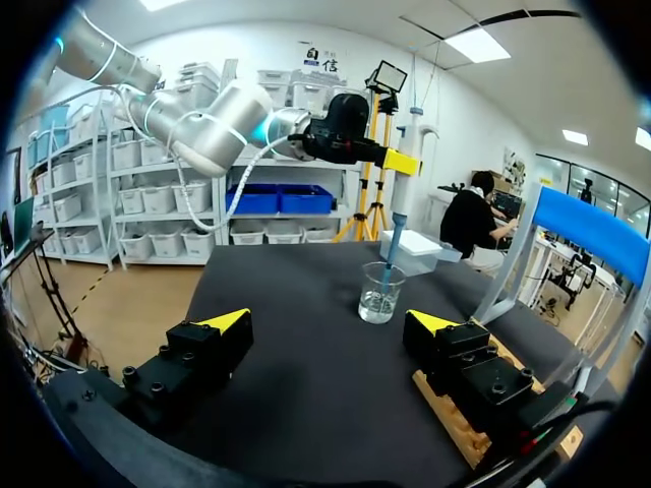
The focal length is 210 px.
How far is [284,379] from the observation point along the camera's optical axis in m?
0.206

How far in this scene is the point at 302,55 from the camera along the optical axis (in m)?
1.626

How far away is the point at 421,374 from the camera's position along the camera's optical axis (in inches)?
8.03

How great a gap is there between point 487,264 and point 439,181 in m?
1.651

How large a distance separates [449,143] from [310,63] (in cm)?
206.9

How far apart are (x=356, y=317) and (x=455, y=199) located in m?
1.578

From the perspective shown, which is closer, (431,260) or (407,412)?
(407,412)

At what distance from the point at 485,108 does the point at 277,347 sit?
13.670 ft

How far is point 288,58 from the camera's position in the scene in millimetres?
1606

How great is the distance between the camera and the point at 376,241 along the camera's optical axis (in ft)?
2.118

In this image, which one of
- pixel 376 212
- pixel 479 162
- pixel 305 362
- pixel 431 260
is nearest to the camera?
pixel 305 362

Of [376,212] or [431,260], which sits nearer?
[431,260]

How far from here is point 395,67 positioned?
1.206 metres

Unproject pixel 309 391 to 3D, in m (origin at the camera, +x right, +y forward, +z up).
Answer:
(-0.023, 0.195, -0.173)

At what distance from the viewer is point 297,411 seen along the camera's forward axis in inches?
6.65

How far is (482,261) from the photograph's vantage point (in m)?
1.336

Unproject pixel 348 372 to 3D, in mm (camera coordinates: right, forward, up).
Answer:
(23, 226, -166)

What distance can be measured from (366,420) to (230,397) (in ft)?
0.489

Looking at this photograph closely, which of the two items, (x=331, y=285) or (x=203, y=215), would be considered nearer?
(x=331, y=285)

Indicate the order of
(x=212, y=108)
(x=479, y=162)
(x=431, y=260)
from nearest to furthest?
(x=212, y=108) < (x=431, y=260) < (x=479, y=162)

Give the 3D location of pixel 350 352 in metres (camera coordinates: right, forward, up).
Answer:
(0.027, 0.259, -0.154)

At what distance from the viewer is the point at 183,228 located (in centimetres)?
168.0

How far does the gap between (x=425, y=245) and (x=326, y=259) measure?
241 mm
